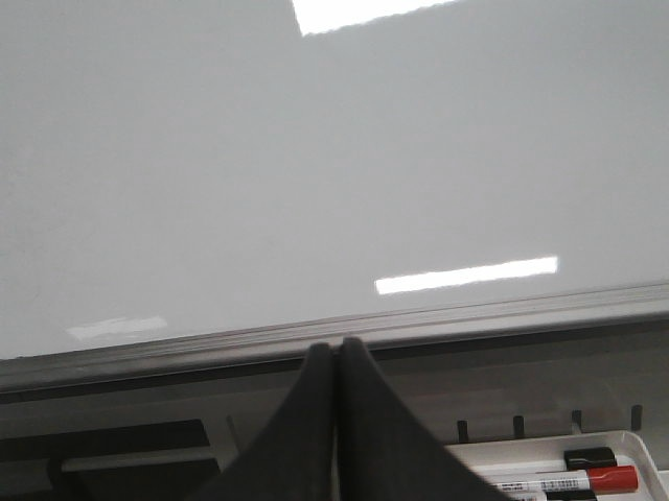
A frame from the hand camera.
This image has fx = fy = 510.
(1) sideways offset the marker at x=619, y=479 vs gripper
Solution: Maybe 189 millimeters right.
(2) Is the gripper going to be short of the white tray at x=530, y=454 even after moving 80 millimeters in the direction it points? Return a boolean.
Solution: true
(3) Left or right: where is the white tray relative to the jaws?
Solution: Right, I think.
(4) Looking at the wrist camera feed, what's the up/down separation between the white tray and the gripper's pointing line?
Solution: Move 206 millimeters down.
(5) How far must you still advance to be level with the marker at x=619, y=479?
Solution: About 165 millimeters along the axis.
